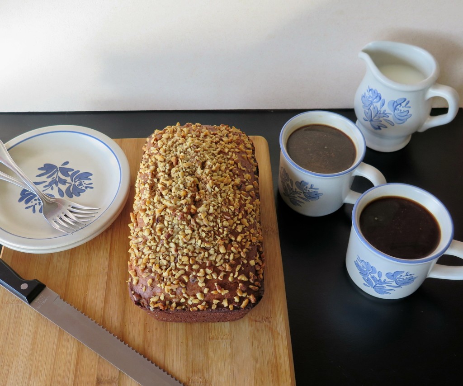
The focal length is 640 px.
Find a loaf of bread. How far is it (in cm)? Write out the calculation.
Pixel: (196, 226)
Edge pixels: (195, 321), (199, 123)
Size in pixels = sqrt((199 - 195)**2 + (321 - 123)**2) = 198 px
Actual size ~ 18.5 cm
Distance from the camera = focal length * actual size / size in pixels = 640 * 18.5 / 198 = 59.8 cm
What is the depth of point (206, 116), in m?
0.79
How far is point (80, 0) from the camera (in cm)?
65.6
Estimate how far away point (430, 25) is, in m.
0.68
